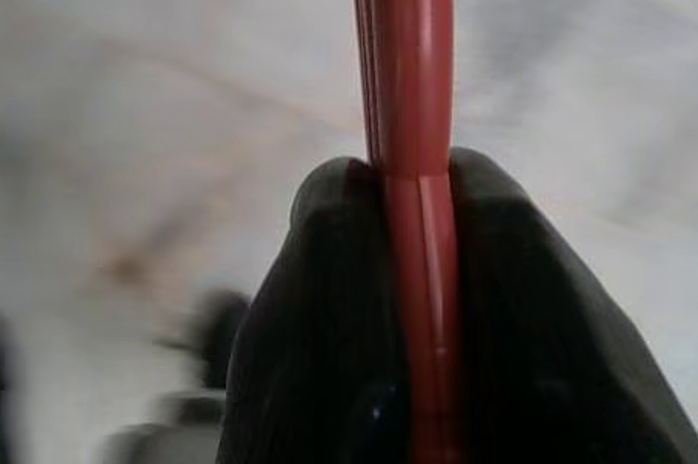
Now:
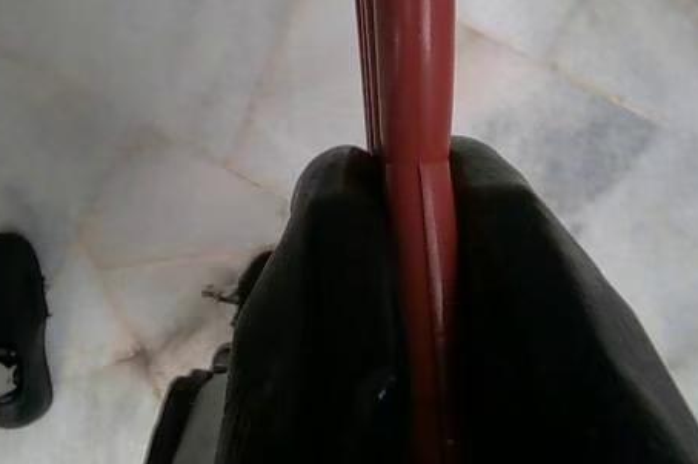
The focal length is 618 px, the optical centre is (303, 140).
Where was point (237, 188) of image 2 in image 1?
[198, 79]
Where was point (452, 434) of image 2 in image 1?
on the gripper
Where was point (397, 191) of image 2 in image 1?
on the gripper
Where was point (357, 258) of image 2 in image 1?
on the gripper
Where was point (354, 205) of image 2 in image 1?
on the gripper
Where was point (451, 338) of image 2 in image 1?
on the gripper
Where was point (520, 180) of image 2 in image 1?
on the gripper
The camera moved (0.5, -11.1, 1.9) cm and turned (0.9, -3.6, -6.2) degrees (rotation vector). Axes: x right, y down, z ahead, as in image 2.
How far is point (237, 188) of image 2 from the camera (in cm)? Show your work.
In image 1: (198, 79)
Lens distortion: small
Corrected for the turn = (198, 79) rotated by (-0.9, 3.6, 6.2) degrees = (244, 80)
Disparity in y = 80 - 188 = -108 px
Pixels from centre = 80 - 140 = -60 px
Depth = (focal length * move down - pixels from centre * move ahead) / disparity = (618 * (-11.1) - (-60) * 1.9) / (-108) = (-6859.8 - (-114)) / (-108) = -6745.8 / (-108) = 62.5 cm
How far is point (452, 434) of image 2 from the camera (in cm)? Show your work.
In image 1: it moves with the camera, so can't triangulate
Depth: about 6.2 cm
